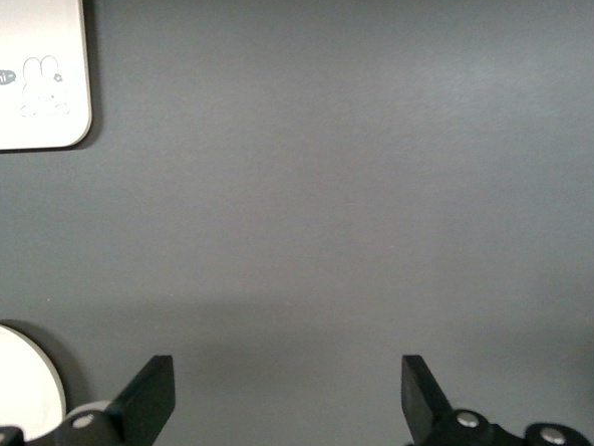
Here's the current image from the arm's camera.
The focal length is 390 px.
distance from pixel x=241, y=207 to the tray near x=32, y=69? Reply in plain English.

Roughly 274 millimeters.

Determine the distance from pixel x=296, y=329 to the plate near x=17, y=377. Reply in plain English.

Best guess: 342 millimeters.

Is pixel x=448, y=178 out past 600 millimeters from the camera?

No.

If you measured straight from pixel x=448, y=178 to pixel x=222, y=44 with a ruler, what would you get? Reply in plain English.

Approximately 269 millimeters.

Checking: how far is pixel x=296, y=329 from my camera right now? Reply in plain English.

419 millimeters.

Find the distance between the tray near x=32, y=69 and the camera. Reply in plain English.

Looks like 429 millimeters.

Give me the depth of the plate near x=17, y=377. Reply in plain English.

Looks like 462 millimeters.

